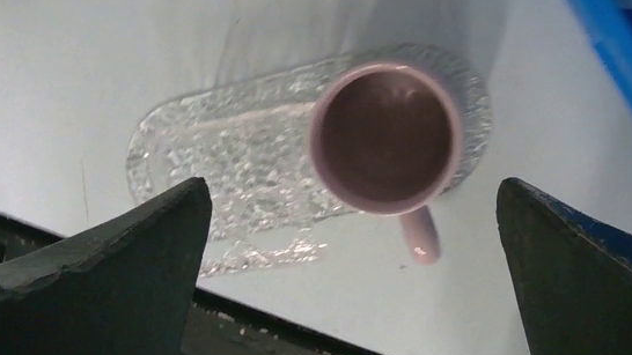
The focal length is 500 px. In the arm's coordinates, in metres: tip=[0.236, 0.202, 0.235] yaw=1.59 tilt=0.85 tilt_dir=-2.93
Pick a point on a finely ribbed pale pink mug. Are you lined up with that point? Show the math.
Finely ribbed pale pink mug: at (384, 130)
Spot straight below the gripper: (415, 137)
Gap right in the image ≈ -0.023 m
Gap up in the image ≈ 0.005 m
Image right, in the arm's axes = (cos(yaw), sin(yaw)) = (cos(1.59), sin(1.59)) = (-0.019, 1.000)
Image up, in the arm's axes = (-sin(yaw), cos(yaw)) = (-1.000, -0.019)
Move = gap right × image right + gap up × image up = -0.023 × (-0.019, 1.000) + 0.005 × (-1.000, -0.019) = (-0.005, -0.023) m
New position = tip + move = (0.236, 0.202) + (-0.005, -0.023) = (0.231, 0.179) m
Distance to move = √((-0.005)² + (-0.023)²) = 0.024 m
Lined up (within 0.02 m)? 0.024 ≥ 0.02, so no
